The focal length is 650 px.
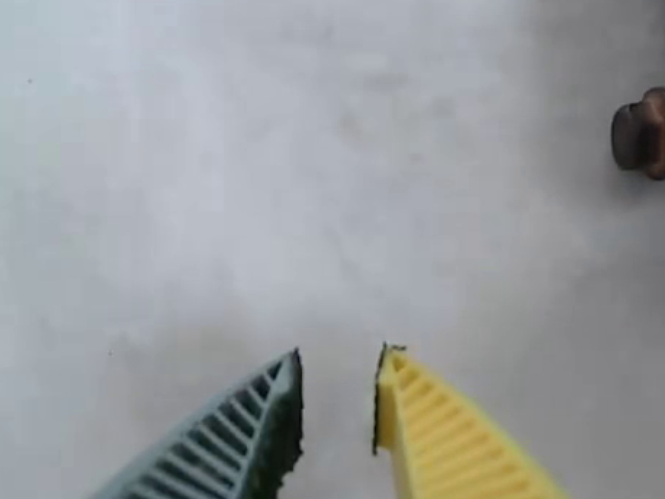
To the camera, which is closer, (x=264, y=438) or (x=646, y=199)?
(x=264, y=438)

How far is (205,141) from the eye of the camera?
0.612ft

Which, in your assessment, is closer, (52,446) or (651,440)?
(651,440)

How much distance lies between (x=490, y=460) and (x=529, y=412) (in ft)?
0.186

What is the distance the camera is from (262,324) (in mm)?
169

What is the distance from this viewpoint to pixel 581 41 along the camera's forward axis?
0.570 feet

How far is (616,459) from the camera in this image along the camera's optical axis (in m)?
0.146

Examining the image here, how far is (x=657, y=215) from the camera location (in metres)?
0.158

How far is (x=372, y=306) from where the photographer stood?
165 mm

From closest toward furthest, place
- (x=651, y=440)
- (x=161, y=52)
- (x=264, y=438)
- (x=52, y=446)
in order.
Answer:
(x=264, y=438)
(x=651, y=440)
(x=52, y=446)
(x=161, y=52)

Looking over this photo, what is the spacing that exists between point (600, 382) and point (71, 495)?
0.435 ft

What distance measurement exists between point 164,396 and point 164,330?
17 mm

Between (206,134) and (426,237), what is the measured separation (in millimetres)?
69

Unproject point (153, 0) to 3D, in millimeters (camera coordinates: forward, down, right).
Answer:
(205, -77, -55)

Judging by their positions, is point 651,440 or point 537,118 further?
point 537,118

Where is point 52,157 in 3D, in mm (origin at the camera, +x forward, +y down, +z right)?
(195, -27, -82)

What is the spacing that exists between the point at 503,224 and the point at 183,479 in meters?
0.103

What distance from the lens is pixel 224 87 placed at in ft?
0.625

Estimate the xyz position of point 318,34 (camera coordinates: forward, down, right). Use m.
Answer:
(0.189, -0.062, -0.004)

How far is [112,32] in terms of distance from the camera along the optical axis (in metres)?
0.205

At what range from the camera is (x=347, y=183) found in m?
0.175

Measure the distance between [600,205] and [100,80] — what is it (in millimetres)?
147

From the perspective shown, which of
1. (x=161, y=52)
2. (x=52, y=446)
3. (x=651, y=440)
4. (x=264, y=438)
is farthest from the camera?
(x=161, y=52)
